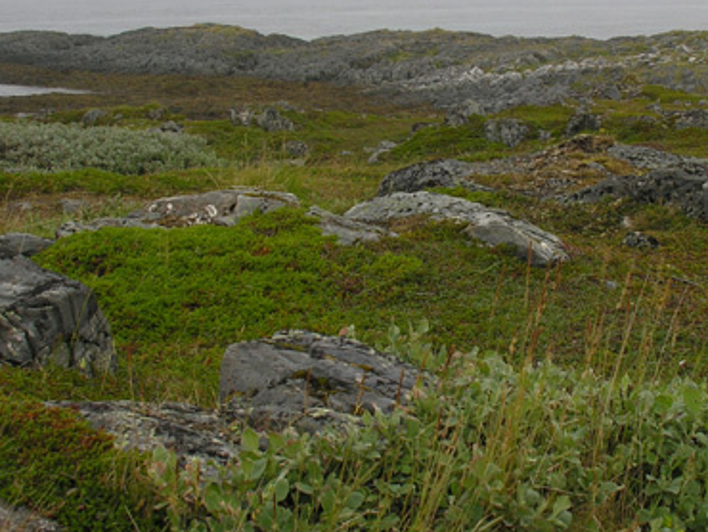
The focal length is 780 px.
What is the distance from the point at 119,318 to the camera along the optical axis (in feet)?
29.9

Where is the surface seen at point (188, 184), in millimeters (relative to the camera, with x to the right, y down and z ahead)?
(-3858, -1986, 19251)

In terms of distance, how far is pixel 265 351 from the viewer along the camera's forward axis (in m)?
5.34

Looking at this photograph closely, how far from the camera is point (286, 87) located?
65.3 metres

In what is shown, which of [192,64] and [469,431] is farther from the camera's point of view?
[192,64]

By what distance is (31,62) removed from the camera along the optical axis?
8318cm

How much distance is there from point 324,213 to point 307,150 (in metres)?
19.7

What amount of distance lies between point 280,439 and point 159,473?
495 mm

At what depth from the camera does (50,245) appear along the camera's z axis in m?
11.3

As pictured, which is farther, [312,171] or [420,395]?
[312,171]

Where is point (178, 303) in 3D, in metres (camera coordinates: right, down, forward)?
(-1.99, 0.40, 9.53)

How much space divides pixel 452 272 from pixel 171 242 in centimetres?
397

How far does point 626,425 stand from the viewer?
4160 millimetres

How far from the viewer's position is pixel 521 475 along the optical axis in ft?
11.4

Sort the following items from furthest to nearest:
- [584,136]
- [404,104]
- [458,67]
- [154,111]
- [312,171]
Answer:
[458,67]
[404,104]
[154,111]
[312,171]
[584,136]

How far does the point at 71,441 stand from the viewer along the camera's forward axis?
12.6 feet

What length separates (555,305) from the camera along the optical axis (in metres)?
9.29

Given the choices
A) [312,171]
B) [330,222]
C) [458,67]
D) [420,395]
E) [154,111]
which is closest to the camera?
[420,395]

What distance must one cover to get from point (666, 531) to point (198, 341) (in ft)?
19.5

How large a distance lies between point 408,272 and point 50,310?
16.4 feet

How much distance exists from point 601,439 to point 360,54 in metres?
75.3

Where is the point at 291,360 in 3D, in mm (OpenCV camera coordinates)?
(-374, 588, 5148)

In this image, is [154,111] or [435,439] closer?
[435,439]
